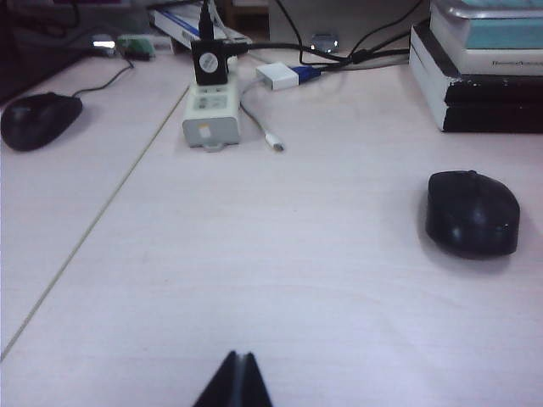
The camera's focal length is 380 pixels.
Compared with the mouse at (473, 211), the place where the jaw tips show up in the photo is lower.
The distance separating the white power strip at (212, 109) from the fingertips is 0.337 m.
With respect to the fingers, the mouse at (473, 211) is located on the right.
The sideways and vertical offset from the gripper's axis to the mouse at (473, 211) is 0.139 m to the right and 0.051 m down.
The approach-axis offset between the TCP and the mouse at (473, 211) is 0.163 m.
